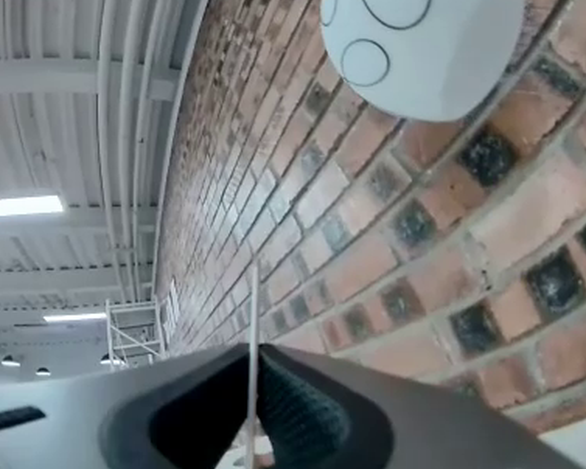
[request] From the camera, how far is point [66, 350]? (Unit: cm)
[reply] 361.9 cm
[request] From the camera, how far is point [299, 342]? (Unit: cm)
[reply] 41.3 cm
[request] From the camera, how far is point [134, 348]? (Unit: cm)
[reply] 230.6 cm
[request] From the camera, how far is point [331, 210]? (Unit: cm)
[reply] 33.9 cm
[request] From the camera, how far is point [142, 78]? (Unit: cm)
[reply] 111.6 cm
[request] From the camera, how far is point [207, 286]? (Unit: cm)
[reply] 84.5 cm
